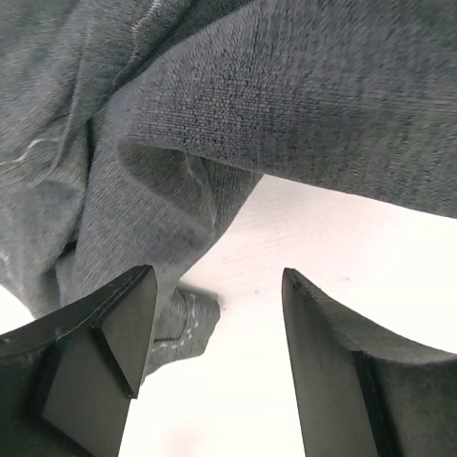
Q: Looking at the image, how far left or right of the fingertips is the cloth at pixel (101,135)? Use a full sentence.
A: The side offset from the fingertips to the cloth works out to 58 millimetres left.
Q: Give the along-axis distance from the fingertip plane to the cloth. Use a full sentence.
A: To be level with the cloth, the gripper must still advance 70 millimetres.
